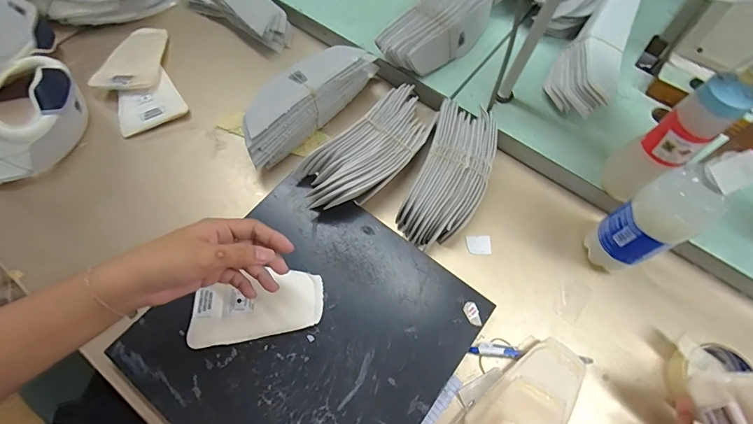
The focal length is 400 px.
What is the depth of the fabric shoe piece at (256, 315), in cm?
42.8
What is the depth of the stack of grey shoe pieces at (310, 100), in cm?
54.5
